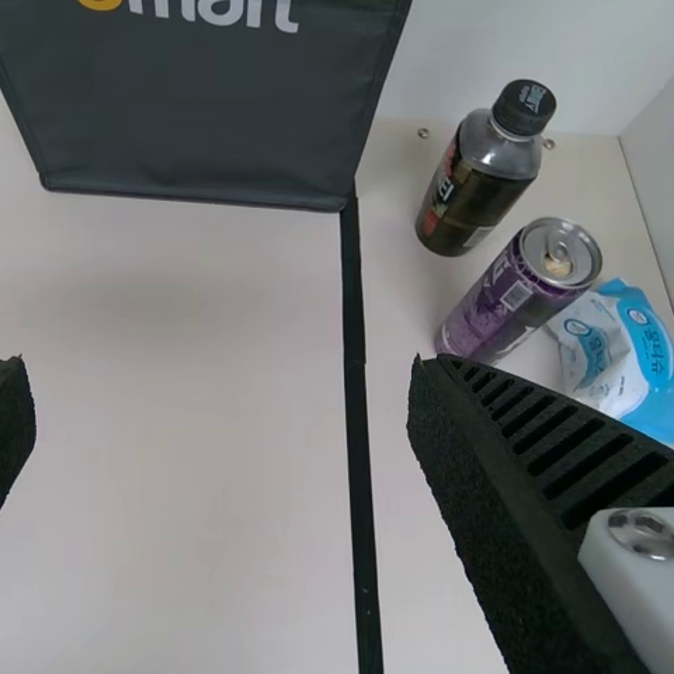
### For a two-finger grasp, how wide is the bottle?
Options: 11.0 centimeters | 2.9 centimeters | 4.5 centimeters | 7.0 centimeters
7.0 centimeters

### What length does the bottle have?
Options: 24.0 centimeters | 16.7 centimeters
16.7 centimeters

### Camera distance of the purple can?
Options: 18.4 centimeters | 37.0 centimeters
37.0 centimeters

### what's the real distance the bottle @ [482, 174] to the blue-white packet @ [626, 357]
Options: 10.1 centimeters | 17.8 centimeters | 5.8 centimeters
17.8 centimeters

